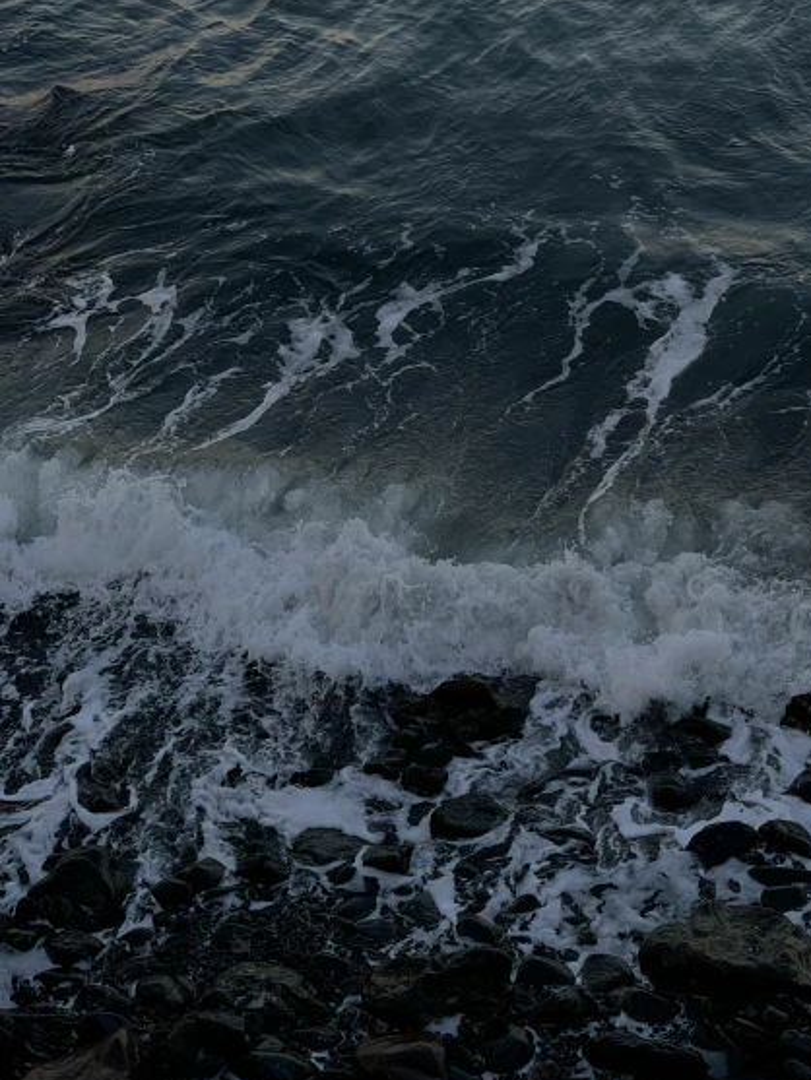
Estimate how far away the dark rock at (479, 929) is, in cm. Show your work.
Edge pixels: (457, 920), (502, 938)
Actual size ~ 37.1 cm
Size in pixels = sqrt((502 - 457)**2 + (938 - 920)**2) = 48 px
Focal length ~ 1340 px
Distance from the camera = focal length * actual size / size in pixels = 1340 * 37.1 / 48 = 1035.7 cm
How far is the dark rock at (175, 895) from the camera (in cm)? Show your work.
Edge pixels: (159, 907), (188, 884)
Actual size ~ 29.1 cm
Size in pixels = sqrt((188 - 159)**2 + (907 - 884)**2) = 37 px
Distance from the camera = focal length * actual size / size in pixels = 1340 * 29.1 / 37 = 1053.9 cm
